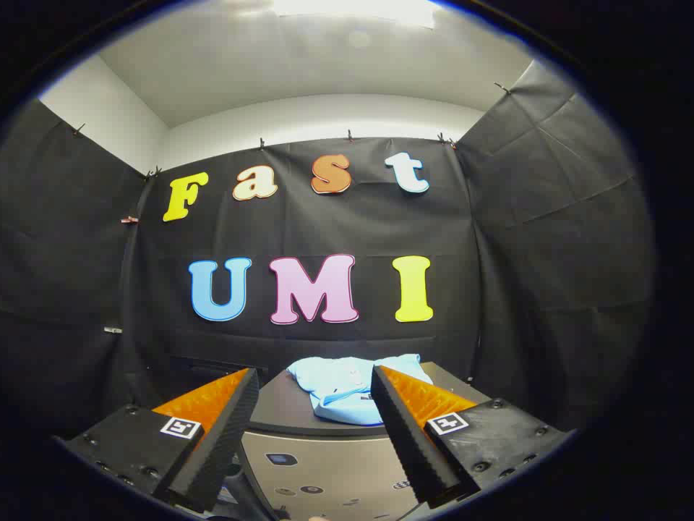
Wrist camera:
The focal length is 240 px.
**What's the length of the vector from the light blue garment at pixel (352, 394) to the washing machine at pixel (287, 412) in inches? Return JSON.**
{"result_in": 4}

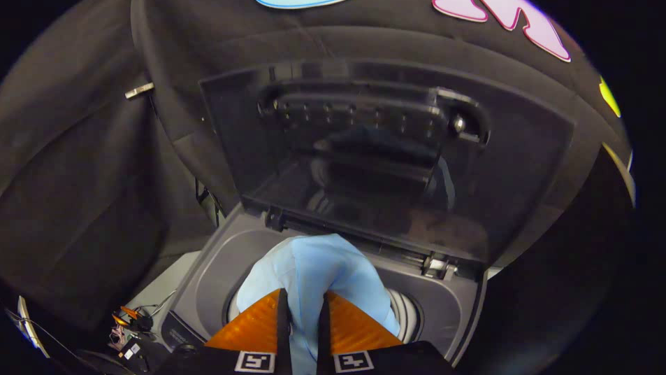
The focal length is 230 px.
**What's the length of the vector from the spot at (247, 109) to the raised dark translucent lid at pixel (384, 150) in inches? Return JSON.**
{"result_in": 6}

